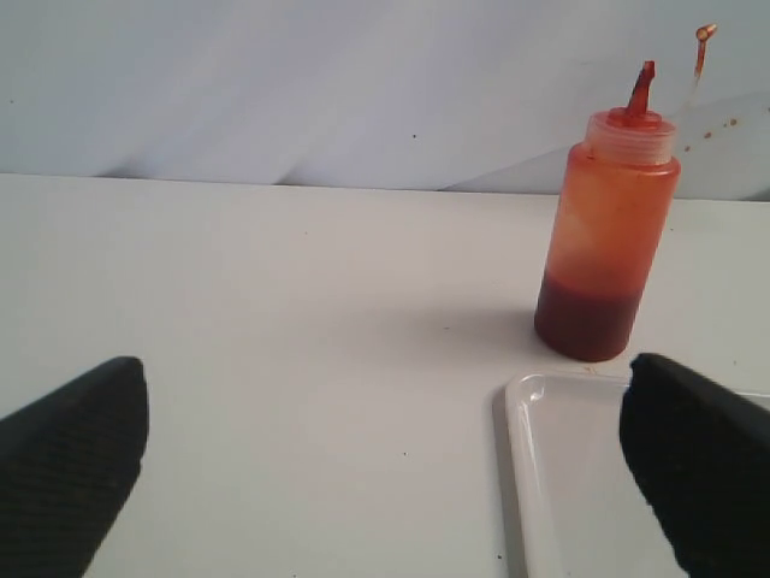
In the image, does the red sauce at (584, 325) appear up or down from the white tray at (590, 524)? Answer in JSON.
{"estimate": "up"}
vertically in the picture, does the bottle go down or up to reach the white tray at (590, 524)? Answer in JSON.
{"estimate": "down"}
